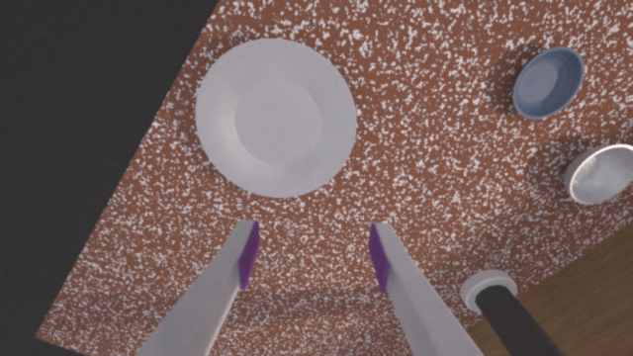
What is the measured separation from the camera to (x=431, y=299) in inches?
3.75

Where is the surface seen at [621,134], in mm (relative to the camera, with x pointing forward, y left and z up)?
(347, -415, 59)

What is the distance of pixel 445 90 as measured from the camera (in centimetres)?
31.4

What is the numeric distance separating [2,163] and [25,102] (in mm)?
306

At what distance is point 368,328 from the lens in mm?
504

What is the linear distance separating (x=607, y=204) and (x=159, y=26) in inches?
46.49

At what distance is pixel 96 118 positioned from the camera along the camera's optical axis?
0.94 meters

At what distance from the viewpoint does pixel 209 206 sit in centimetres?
37.2

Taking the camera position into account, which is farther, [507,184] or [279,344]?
[279,344]

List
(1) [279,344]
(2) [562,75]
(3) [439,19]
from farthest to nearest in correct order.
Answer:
1. (1) [279,344]
2. (2) [562,75]
3. (3) [439,19]

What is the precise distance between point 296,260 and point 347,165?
0.18m

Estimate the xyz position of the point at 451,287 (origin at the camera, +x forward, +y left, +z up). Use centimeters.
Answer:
(46.2, -24.5, -19.8)

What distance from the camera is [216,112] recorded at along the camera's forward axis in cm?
30.3

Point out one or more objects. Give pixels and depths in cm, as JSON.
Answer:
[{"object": "bowl", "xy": [548, 82], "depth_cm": 31.0}, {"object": "plate", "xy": [276, 118], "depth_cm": 31.7}]

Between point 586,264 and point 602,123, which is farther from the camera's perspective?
point 586,264

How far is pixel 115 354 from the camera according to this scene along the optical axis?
51.0 cm

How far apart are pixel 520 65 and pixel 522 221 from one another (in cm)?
24.0

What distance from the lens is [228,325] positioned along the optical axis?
19.11 inches
